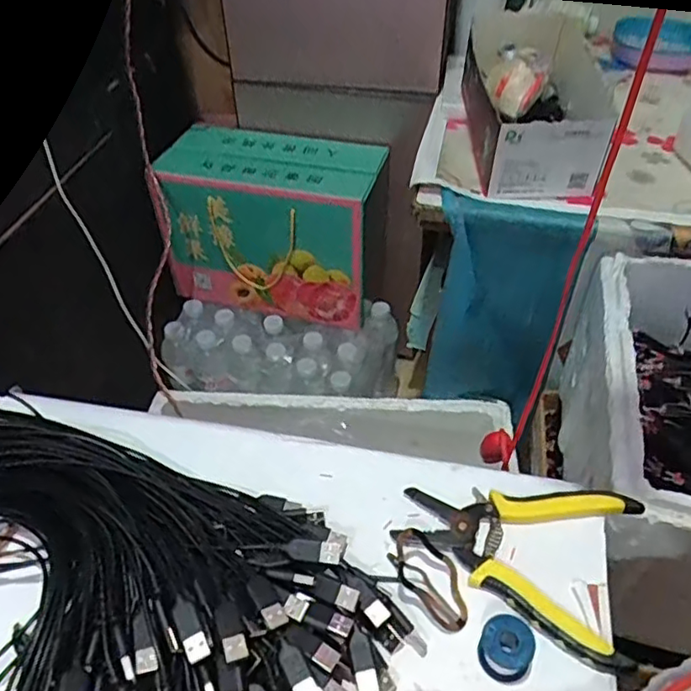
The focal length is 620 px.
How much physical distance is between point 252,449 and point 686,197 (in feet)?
1.82

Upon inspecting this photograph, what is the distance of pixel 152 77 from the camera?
0.85 m

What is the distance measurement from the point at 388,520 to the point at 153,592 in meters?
0.17

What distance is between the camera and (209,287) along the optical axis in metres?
0.99

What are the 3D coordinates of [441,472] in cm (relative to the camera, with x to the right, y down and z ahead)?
(7.2, 9.6, 46.6)

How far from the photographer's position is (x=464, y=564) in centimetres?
41.5

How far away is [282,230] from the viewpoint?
2.881 feet

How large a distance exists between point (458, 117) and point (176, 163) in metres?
0.41

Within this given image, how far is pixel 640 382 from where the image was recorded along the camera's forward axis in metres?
0.56

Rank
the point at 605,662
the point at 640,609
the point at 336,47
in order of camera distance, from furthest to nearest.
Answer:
the point at 336,47
the point at 640,609
the point at 605,662

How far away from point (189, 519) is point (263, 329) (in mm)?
612

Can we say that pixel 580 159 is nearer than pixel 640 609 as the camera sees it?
No

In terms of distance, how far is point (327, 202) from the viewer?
808 millimetres

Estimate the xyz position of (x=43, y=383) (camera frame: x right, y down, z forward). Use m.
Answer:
(-0.349, 0.044, 0.716)

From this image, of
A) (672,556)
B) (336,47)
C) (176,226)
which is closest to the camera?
(672,556)

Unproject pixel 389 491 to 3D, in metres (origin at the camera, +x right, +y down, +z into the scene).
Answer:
(0.033, 0.108, 0.459)

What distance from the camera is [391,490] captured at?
459 millimetres

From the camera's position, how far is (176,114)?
0.93m

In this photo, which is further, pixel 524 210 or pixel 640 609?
pixel 524 210

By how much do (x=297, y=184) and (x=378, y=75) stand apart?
0.17m

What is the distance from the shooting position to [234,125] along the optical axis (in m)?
0.97

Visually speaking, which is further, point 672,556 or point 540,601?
point 672,556

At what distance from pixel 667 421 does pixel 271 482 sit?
0.34 m
